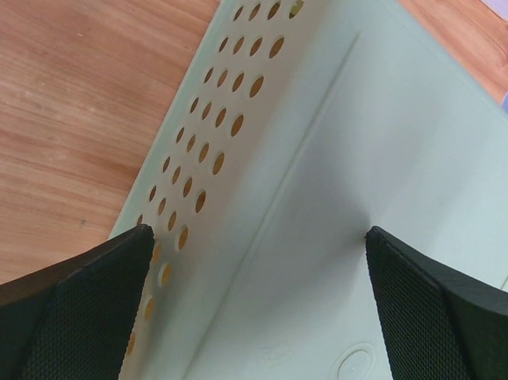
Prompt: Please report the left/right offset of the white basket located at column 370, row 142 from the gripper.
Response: I'd say 4.0 centimetres right.

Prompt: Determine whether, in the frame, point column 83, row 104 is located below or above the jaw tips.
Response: Point column 83, row 104 appears above the jaw tips in the frame.

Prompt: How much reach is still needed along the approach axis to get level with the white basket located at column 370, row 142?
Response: The white basket located at column 370, row 142 is 1.4 centimetres ahead.

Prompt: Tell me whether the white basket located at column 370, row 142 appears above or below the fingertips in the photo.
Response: In the photo, the white basket located at column 370, row 142 is above the fingertips.

